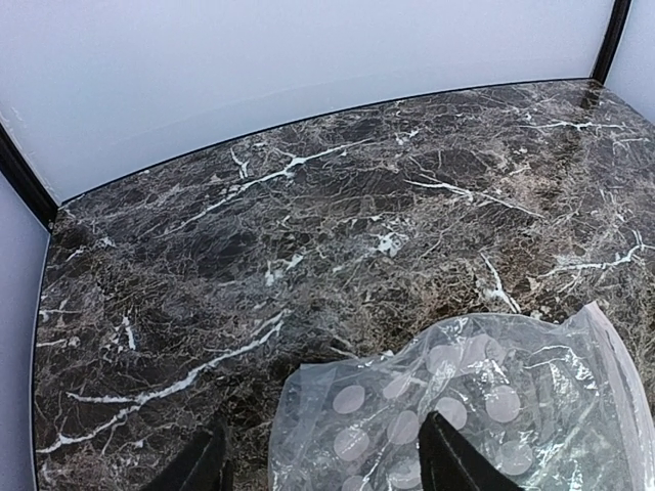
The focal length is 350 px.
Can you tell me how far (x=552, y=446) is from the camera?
0.626 feet

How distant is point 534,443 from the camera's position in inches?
7.41

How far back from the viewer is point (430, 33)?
0.46m

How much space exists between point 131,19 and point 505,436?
0.55 m

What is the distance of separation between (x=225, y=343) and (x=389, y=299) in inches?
5.80

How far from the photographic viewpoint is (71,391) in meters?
0.26

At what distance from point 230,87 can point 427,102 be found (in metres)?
0.29

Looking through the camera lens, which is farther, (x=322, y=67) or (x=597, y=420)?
(x=322, y=67)

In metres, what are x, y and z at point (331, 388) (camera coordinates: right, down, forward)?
(0.009, 0.104, 0.246)

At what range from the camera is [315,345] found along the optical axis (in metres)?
0.28

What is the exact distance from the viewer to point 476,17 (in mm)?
449

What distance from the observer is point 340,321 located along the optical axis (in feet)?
0.96

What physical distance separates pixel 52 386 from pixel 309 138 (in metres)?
0.42

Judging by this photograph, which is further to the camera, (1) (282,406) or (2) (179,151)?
(2) (179,151)

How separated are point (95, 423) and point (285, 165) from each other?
0.35m

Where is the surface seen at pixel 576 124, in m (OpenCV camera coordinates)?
(0.438, -0.208, 0.460)

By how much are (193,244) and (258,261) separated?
0.08 metres

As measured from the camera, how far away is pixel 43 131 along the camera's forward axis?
36.6 centimetres

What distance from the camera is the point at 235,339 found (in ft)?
0.95

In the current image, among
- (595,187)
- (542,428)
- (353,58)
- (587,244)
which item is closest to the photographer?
(542,428)

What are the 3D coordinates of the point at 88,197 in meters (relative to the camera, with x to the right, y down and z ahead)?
(-0.329, -0.070, 0.424)

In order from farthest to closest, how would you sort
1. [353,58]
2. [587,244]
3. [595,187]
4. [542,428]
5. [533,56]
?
[533,56], [353,58], [595,187], [587,244], [542,428]

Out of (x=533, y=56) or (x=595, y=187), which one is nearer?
(x=595, y=187)
